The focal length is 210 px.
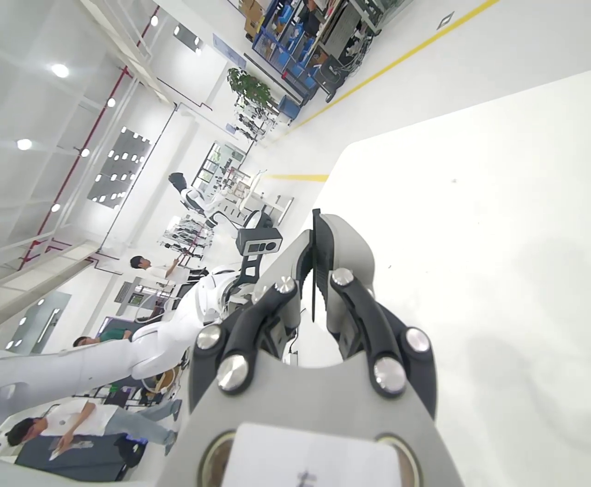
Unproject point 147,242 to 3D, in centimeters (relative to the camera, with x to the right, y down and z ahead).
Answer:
(-463.9, 42.2, 573.3)

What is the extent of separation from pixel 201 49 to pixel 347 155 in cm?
708.5

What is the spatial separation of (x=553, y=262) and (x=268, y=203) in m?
3.070

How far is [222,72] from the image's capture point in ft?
18.720

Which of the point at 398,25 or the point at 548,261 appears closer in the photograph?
the point at 548,261

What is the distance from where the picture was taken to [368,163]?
67.1cm

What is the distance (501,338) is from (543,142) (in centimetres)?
29.4

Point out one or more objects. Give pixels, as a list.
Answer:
- zip tie (315,266)

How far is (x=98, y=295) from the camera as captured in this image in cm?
532.8

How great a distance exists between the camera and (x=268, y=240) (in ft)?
1.100

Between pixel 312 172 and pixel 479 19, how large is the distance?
204.7cm

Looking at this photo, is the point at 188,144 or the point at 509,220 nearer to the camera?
the point at 509,220

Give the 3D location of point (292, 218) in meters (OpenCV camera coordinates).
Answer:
(-0.285, -0.127, 2.828)

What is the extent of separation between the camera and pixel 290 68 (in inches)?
168.50

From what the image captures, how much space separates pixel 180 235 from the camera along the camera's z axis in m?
5.553

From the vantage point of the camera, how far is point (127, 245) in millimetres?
5663

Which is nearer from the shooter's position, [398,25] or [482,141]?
[482,141]

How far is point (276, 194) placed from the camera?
385.9cm
